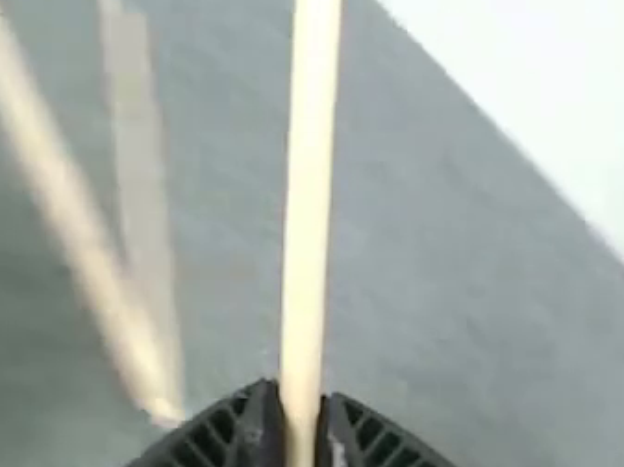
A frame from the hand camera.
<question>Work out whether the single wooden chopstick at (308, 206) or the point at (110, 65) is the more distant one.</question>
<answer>The point at (110, 65).</answer>
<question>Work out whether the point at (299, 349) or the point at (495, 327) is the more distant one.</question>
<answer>The point at (495, 327).</answer>
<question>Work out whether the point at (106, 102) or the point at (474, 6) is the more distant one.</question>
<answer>The point at (474, 6).</answer>
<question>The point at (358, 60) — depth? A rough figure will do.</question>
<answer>Approximately 17 inches.</answer>
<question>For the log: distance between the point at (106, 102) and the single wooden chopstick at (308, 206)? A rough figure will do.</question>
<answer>Approximately 11 inches.</answer>
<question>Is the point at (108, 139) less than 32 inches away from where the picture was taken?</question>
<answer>Yes.</answer>
